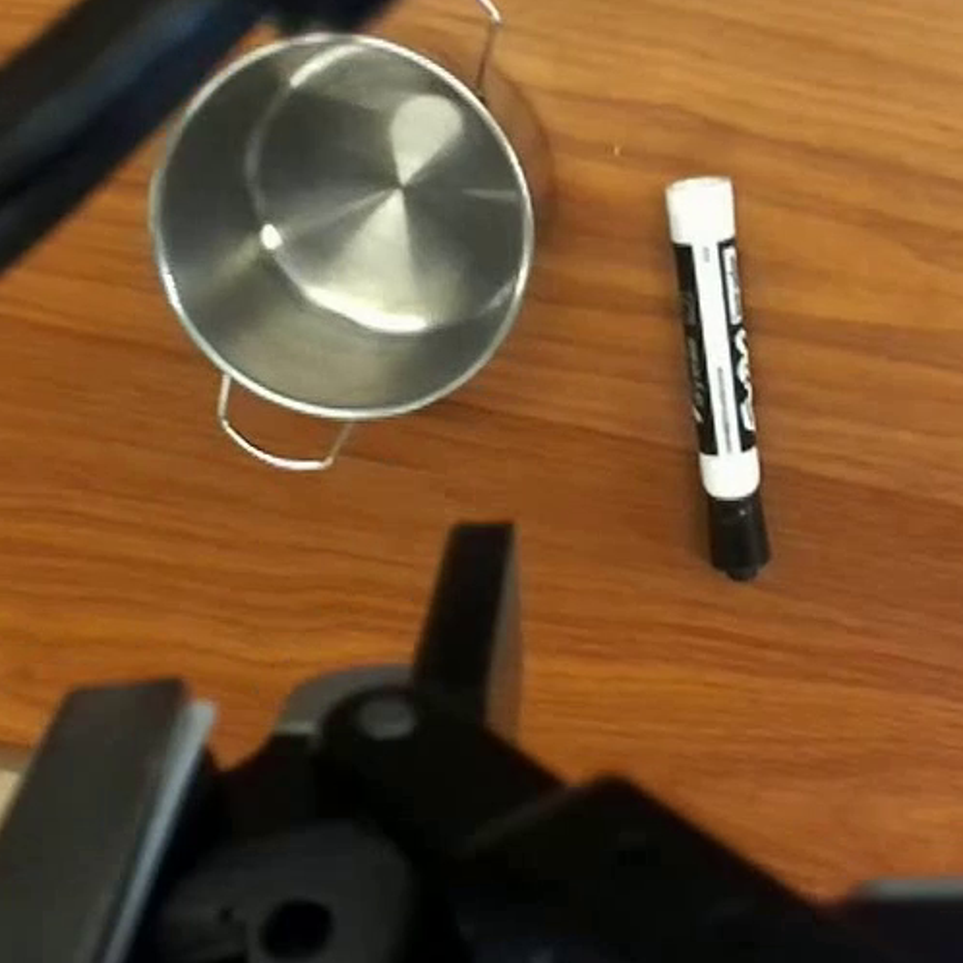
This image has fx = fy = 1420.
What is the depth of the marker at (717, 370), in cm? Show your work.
Real size ≈ 12.4 cm
Edges: (696, 178), (740, 579)
Size in the image = √((740 − 696)² + (579 − 178)²) = 403 px
Distance from the camera = focal length × real size / size in the image = 1420 × 12.4 / 403 = 43.7 cm
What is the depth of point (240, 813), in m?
0.111
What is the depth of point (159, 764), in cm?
10.5
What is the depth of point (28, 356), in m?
0.451
